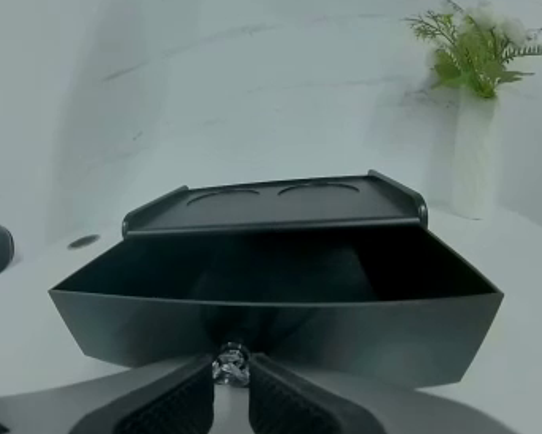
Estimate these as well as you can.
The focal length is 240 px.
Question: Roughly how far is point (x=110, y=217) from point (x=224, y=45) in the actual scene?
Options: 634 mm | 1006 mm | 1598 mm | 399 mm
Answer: 399 mm

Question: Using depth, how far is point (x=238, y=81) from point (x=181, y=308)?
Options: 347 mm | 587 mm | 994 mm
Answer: 347 mm

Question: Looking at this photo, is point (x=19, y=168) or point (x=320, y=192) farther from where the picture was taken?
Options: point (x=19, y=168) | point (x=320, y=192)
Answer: point (x=19, y=168)

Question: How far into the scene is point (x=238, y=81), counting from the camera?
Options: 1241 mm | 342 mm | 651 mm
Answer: 342 mm

